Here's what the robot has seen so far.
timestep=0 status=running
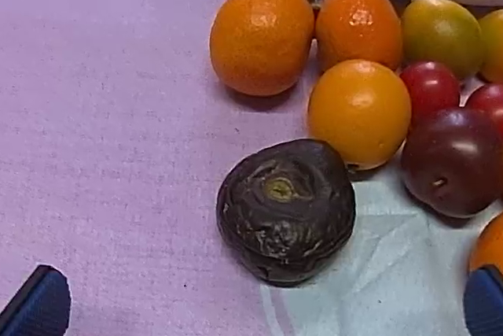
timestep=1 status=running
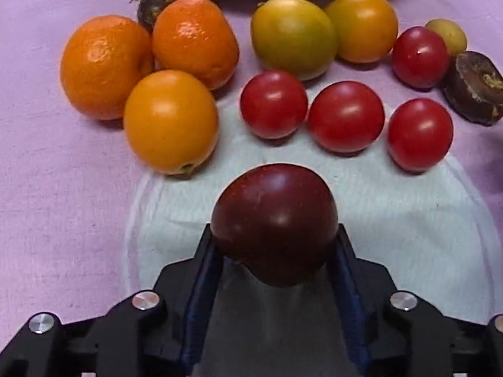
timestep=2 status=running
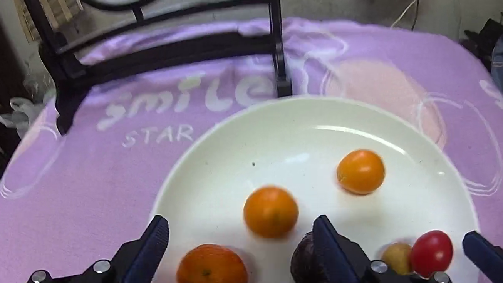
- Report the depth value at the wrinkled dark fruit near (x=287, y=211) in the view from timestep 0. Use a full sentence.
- The camera sees the wrinkled dark fruit near (x=287, y=211) in the view from timestep 0 at a depth of 14.2 centimeters.
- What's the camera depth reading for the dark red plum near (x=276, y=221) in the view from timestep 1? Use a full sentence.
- The dark red plum near (x=276, y=221) in the view from timestep 1 appears at a camera distance of 9.6 centimeters.
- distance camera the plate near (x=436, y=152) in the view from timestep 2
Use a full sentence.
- From where the picture was taken, the plate near (x=436, y=152) in the view from timestep 2 is about 15.8 centimeters away.
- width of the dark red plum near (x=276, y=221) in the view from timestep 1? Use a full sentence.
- The dark red plum near (x=276, y=221) in the view from timestep 1 measures 3.7 centimeters across.
